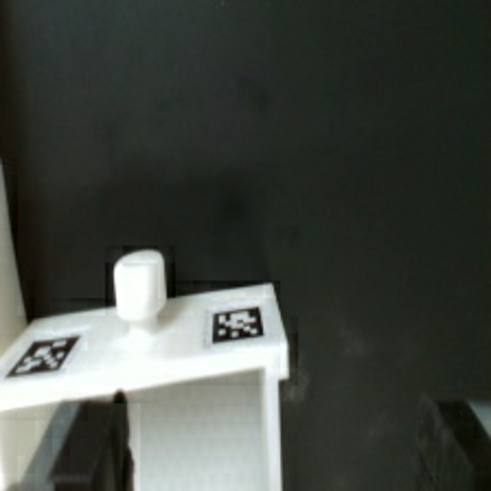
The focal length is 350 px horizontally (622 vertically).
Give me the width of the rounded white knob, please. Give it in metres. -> 0.019 m.
